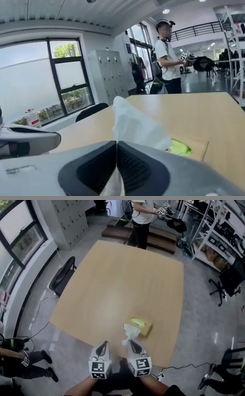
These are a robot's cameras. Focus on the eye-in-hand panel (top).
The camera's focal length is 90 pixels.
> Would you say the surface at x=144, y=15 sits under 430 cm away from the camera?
Yes.
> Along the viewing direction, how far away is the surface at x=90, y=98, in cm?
261 cm.
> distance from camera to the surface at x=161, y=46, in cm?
105 cm.
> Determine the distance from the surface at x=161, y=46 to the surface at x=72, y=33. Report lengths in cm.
225 cm.
